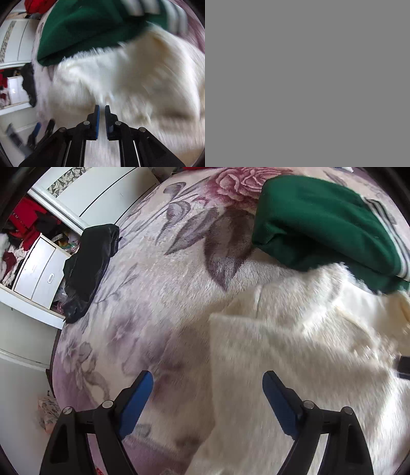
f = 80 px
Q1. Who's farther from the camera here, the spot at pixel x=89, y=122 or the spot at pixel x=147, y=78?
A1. the spot at pixel x=147, y=78

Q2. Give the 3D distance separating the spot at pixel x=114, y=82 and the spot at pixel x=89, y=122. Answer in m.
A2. around 0.083 m

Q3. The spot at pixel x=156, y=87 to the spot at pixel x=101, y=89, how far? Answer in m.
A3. around 0.098 m

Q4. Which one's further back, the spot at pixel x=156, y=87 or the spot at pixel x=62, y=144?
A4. the spot at pixel x=156, y=87

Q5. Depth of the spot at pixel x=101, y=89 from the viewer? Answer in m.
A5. around 0.141 m

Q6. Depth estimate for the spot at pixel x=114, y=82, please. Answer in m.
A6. around 0.139 m

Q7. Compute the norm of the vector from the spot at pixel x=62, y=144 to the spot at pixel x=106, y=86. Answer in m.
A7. around 0.113 m

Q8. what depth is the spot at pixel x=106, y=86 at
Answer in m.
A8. around 0.141 m

